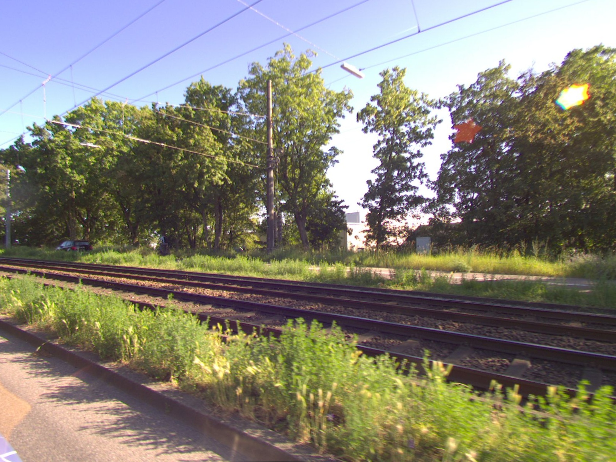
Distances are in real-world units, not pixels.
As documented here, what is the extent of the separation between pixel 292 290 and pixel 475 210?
1597 cm

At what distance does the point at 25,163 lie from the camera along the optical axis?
38.9m

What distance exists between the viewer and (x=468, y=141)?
90.8 feet

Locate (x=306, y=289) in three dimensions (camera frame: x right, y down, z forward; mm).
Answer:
(-51, 1571, 10703)

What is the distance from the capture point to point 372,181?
92.0 feet

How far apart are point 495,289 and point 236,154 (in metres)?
19.1

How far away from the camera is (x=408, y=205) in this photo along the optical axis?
28337 millimetres

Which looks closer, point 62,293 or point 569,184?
point 62,293

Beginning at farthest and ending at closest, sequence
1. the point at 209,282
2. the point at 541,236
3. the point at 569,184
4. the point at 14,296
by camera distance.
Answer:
the point at 569,184 → the point at 541,236 → the point at 209,282 → the point at 14,296

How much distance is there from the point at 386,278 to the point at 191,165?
16.7 metres

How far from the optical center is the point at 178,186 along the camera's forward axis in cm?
2392

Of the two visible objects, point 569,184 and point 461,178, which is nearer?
point 569,184

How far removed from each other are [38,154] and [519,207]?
41.9m

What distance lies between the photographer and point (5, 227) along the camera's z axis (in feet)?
185

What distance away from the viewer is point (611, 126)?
2031 centimetres

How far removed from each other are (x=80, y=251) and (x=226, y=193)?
9.94 m

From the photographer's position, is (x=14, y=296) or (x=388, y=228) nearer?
(x=14, y=296)

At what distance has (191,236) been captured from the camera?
3941 centimetres

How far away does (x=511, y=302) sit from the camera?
846 centimetres

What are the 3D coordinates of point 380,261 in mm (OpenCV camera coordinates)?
(3471, 1459, 18908)

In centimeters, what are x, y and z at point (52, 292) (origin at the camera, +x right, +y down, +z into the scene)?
(-694, 162, 997)

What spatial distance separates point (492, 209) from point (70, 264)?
26.0 metres

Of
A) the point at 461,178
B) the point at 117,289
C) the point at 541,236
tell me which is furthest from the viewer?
the point at 461,178
